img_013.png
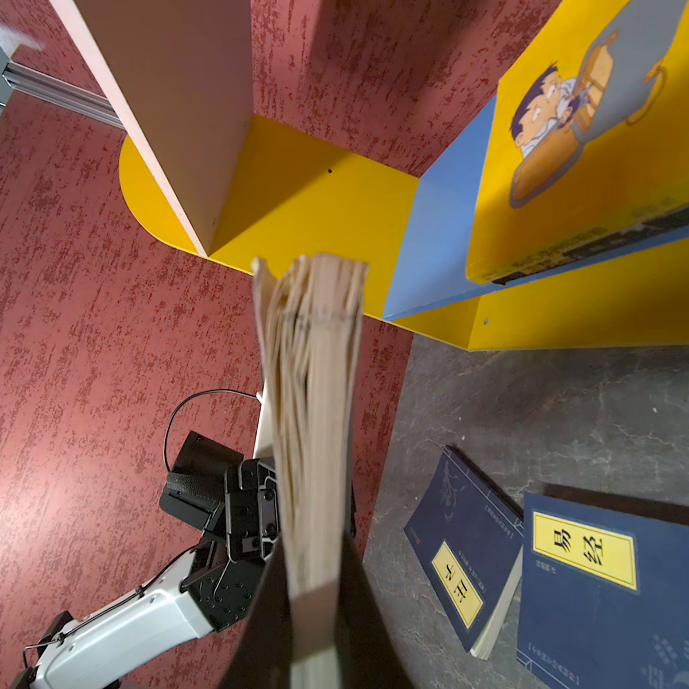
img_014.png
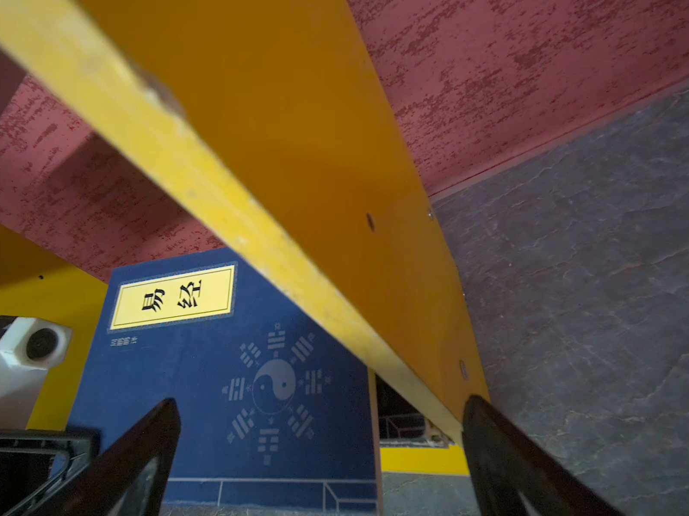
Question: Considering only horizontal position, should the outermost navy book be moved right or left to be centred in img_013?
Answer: Left.

